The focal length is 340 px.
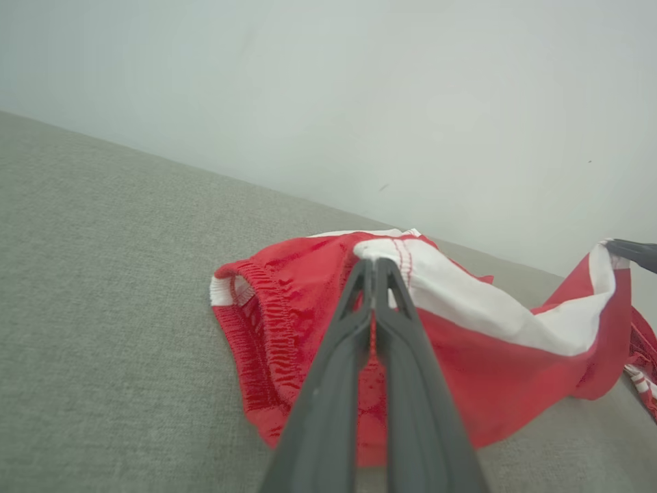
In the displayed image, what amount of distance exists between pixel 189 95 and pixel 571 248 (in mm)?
844

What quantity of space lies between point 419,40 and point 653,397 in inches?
21.52

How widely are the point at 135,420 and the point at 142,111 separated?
0.460 metres

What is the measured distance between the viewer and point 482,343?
13.2 centimetres

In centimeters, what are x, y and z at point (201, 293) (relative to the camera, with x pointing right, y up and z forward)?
(-8.2, -3.1, 22.5)

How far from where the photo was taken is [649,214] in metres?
0.706

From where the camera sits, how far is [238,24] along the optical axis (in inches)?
17.69

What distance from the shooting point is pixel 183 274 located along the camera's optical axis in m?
0.233

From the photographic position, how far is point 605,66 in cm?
51.1

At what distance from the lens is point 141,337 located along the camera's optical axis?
187 mm

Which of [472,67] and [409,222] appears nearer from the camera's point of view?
[472,67]

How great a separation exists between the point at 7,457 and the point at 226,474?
0.083 metres

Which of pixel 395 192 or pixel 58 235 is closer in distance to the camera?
pixel 58 235

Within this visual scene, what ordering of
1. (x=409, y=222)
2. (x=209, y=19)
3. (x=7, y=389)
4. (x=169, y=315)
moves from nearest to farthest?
(x=7, y=389)
(x=169, y=315)
(x=209, y=19)
(x=409, y=222)

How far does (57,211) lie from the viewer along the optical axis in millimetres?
243

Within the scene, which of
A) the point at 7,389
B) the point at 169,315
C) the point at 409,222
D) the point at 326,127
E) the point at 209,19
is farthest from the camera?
the point at 409,222

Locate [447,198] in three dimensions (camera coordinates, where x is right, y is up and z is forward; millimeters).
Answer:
(231, 93, 624)

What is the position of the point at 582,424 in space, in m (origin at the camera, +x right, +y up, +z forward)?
(0.224, -0.158, 0.256)

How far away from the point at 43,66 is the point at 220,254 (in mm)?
407

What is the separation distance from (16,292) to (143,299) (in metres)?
0.059

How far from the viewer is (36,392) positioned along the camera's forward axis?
0.492 feet

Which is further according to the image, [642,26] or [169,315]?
[642,26]

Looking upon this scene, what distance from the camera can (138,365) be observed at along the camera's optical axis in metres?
0.174
